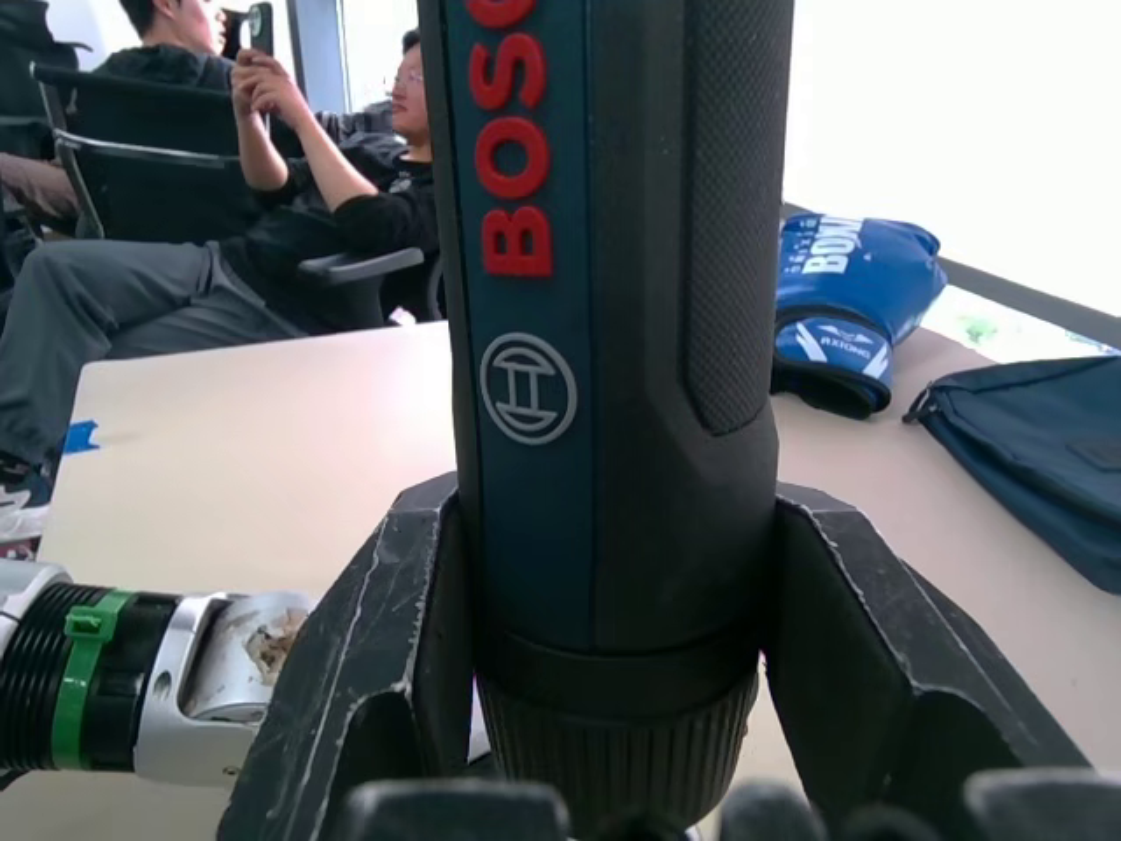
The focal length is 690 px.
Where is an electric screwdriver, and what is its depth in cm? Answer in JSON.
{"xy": [608, 130], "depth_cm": 5.9}
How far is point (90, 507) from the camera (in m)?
0.40
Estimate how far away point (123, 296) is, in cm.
114.9
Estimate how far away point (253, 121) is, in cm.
127.1
